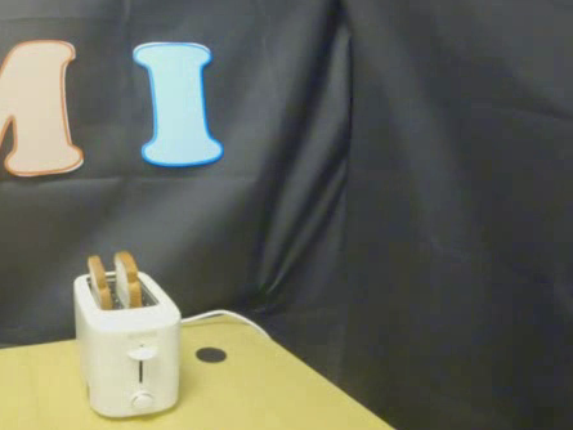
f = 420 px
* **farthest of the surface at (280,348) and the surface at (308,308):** the surface at (308,308)
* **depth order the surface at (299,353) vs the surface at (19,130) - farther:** the surface at (299,353)
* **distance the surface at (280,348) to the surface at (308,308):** 27.0 cm
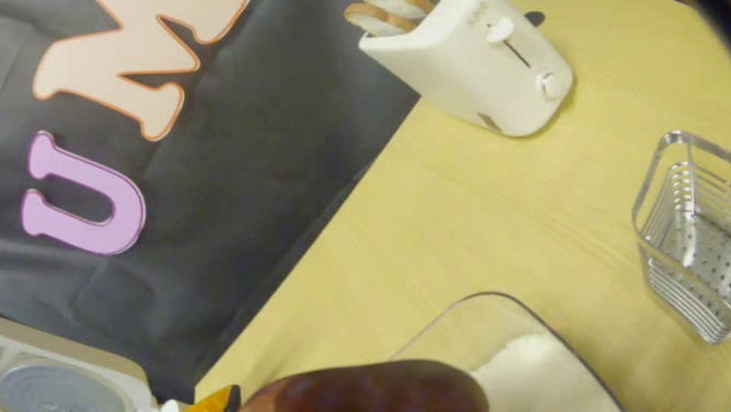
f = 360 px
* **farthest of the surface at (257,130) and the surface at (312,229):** the surface at (312,229)
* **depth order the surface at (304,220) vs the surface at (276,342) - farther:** the surface at (304,220)
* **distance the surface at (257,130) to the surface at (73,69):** 38.7 cm
